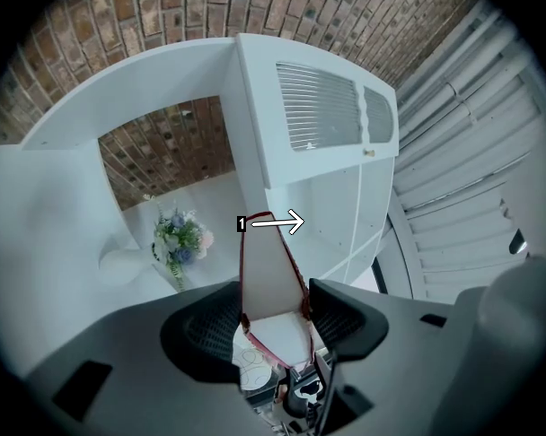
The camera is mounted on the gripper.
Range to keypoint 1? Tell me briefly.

67.6 centimetres or so.

